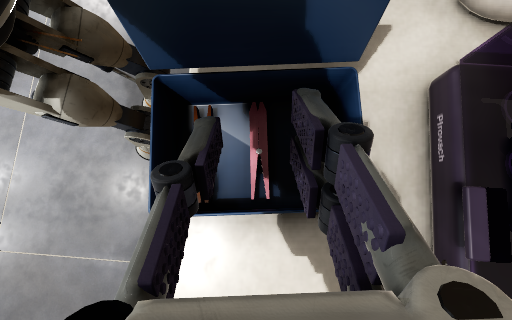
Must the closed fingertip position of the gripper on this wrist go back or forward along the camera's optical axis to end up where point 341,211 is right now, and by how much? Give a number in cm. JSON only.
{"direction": "back", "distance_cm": 3.6}

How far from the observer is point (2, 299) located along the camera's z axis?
1.03 metres

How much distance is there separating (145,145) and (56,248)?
676 millimetres

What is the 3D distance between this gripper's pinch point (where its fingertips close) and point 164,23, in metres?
0.10

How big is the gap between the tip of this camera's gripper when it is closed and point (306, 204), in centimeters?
3.8

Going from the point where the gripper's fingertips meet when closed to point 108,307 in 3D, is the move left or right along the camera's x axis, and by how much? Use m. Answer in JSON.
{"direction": "left", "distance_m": 0.030}

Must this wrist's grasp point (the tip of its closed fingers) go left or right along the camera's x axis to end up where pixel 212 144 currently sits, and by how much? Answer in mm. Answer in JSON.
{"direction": "left", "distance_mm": 20}

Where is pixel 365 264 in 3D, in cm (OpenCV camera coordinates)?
(2.6, 2.5, 6.3)

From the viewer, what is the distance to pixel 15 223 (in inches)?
42.37

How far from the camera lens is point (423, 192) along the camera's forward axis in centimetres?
24.7

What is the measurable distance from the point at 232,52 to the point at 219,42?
0.50 inches

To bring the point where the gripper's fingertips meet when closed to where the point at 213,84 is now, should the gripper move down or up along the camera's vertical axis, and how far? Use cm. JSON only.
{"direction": "up", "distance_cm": 5.7}

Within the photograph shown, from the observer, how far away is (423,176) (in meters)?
0.25

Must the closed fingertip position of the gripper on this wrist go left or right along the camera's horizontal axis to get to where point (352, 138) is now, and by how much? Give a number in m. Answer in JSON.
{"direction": "right", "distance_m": 0.030}

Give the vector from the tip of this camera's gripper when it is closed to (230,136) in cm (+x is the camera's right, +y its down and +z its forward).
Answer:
(-2.5, -1.6, 12.5)

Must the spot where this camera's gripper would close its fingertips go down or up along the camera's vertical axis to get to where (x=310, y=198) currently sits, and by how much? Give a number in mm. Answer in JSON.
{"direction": "down", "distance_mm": 23}

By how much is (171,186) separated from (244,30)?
12.4 cm

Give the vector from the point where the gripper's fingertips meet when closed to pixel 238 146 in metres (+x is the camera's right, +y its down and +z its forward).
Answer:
(-0.017, -0.006, 0.124)

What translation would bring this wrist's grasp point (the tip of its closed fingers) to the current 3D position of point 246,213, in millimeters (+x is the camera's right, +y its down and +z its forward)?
(-7, 45, 57)

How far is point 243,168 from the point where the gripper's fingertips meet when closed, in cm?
12.2
